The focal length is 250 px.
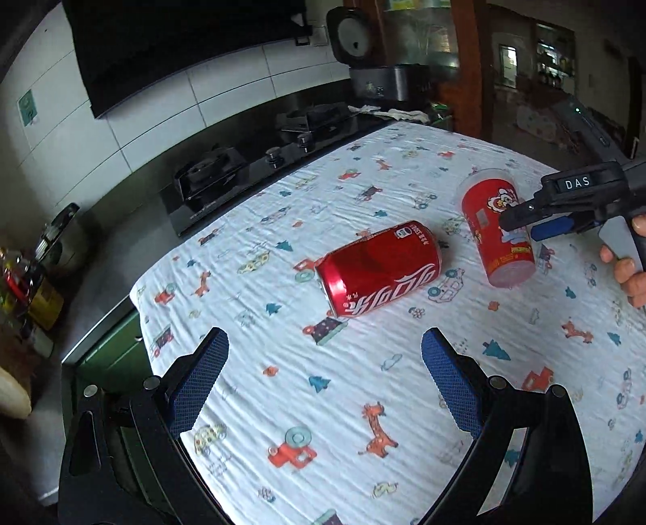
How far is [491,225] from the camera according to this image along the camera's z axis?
21.0 cm

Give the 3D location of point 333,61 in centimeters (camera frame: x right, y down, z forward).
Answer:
(4.1, -97.6, 93.0)

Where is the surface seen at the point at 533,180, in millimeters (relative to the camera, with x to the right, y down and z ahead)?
(403, -156, 339)

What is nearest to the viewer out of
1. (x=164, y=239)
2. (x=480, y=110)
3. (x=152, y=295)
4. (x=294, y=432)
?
(x=294, y=432)

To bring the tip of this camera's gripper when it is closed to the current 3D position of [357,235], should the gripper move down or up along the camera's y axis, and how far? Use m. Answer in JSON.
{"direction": "up", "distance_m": 0.068}

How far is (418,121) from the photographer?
0.703 meters

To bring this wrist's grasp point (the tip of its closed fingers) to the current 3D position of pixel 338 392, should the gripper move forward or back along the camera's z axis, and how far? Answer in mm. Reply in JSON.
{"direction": "forward", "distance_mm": 62}

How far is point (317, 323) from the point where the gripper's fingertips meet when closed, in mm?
118

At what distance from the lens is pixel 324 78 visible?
95.6 centimetres

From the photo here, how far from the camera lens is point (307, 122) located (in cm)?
70.2

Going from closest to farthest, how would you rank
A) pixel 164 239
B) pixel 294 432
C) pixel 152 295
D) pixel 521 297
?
pixel 294 432
pixel 521 297
pixel 152 295
pixel 164 239

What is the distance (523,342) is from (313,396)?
0.677 feet

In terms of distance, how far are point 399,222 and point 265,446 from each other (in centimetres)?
30.4

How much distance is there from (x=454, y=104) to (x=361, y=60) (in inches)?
17.45

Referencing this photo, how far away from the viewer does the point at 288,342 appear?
236 mm

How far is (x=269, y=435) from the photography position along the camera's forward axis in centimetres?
17.3

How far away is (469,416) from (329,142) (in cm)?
68.8

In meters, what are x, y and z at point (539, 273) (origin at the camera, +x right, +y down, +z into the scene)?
(0.257, 0.015, 0.216)

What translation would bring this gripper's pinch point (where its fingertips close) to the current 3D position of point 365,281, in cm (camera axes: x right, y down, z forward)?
(3.3, -1.8, 7.2)

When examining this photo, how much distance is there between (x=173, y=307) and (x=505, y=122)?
4.346m

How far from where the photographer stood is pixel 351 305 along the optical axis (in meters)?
0.204

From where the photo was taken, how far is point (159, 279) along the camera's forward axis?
0.346 m

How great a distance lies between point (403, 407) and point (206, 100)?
1.022m

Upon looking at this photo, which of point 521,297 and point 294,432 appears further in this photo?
point 521,297

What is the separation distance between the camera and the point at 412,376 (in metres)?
0.188

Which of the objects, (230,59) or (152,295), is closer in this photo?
(152,295)

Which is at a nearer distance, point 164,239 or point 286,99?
point 164,239
